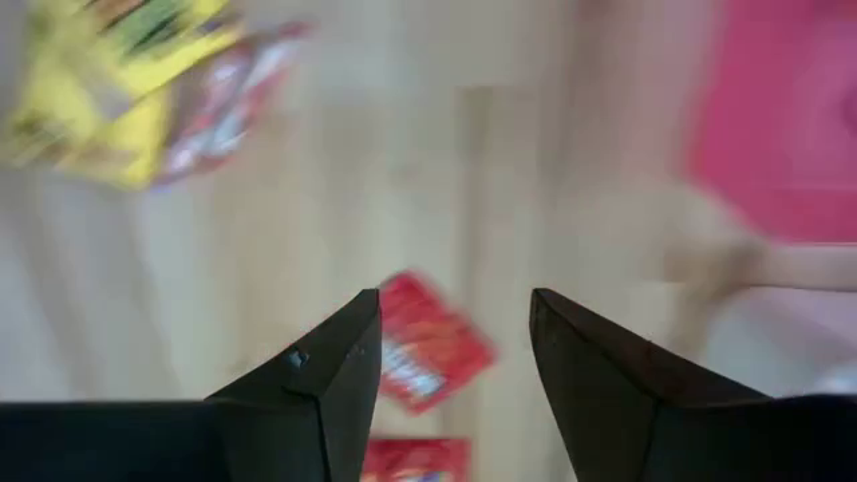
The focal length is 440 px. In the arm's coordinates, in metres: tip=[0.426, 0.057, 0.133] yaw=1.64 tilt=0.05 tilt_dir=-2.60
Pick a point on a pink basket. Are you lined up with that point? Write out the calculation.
Pink basket: pixel (775, 121)
Where the gripper would land: (452, 195)
Error right in the image ≈ 0.170 m
Error up in the image ≈ 0.040 m
Image right, in the arm's axes = (cos(yaw), sin(yaw)) = (cos(1.64), sin(1.64)) = (-0.069, 0.998)
Image up, in the arm's axes = (-sin(yaw), cos(yaw)) = (-0.998, -0.069)
Move = error right × image right + error up × image up = 0.170 × (-0.069, 0.998) + 0.040 × (-0.998, -0.069) = (-0.052, 0.167) m
Goal = tip + move = (0.426, 0.057) + (-0.052, 0.167) = (0.374, 0.224) m
Distance to move = √((-0.052)² + 0.167²) = 0.175 m
Lined up (within 0.02 m)? 0.175 ≥ 0.02, so no
